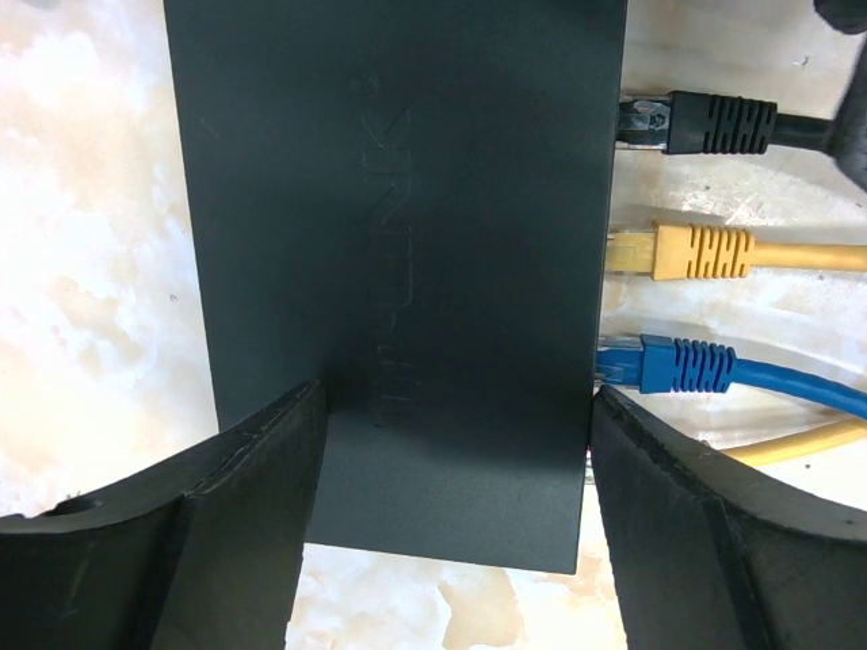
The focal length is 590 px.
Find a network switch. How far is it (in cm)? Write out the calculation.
Location: (411, 203)
Opposite edges: (199, 286), (602, 286)
Span in pixels = 602 - 199 = 403 px
Real span ≈ 9.8 cm
Distance = focal length · real span / span in pixels = 590 · 9.8 / 403 = 14.3 cm
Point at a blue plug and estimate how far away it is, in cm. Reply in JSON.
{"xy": [668, 366], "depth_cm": 14.3}
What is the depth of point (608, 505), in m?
0.127
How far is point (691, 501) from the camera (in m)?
0.081
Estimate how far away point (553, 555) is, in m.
0.155
